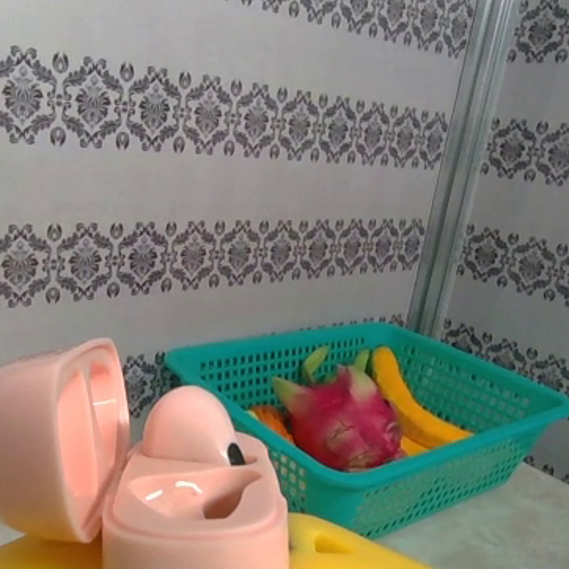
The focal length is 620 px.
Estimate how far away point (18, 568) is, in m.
0.073
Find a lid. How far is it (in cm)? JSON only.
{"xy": [43, 423], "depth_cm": 6.7}
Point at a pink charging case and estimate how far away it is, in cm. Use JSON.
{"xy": [186, 506], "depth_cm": 7.3}
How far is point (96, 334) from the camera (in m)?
0.580
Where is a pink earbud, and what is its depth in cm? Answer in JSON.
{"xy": [190, 428], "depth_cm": 8.3}
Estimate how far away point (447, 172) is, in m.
0.807
